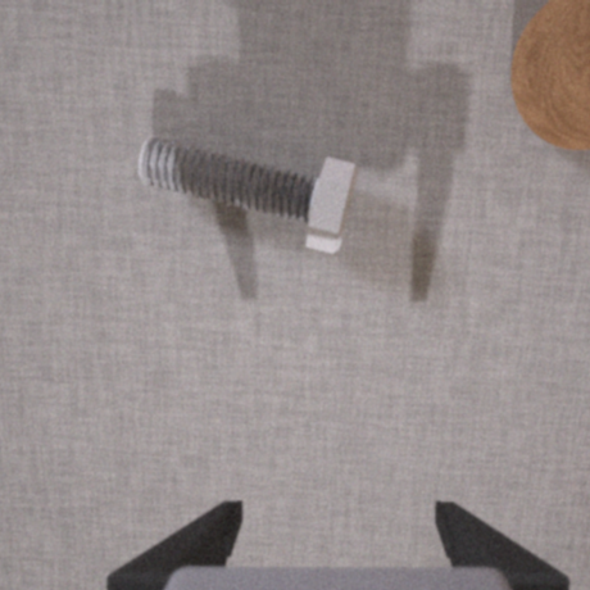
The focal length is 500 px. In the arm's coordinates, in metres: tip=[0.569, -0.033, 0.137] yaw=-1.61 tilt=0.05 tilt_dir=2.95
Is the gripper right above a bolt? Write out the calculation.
Bolt: pixel (255, 186)
Spot straight below the gripper: (340, 429)
Offset right in the picture ≈ -0.026 m
Offset up in the picture ≈ 0.088 m
Picture right, in the arm's axes = (cos(yaw), sin(yaw)) = (cos(-1.61), sin(-1.61)) = (-0.039, -0.999)
Picture up, in the arm's axes = (-sin(yaw), cos(yaw)) = (0.999, -0.039)
Move = offset right × picture right + offset up × picture up = -0.026 × (-0.039, -0.999) + 0.088 × (0.999, -0.039) = (0.089, 0.023) m
Target = tip + move = (0.569, -0.033) + (0.089, 0.023) = (0.658, -0.010) m
Length of the move = √(0.089² + 0.023²) = 0.092 m
Lined up (within 0.02 m)? 0.092 ≥ 0.02, so no
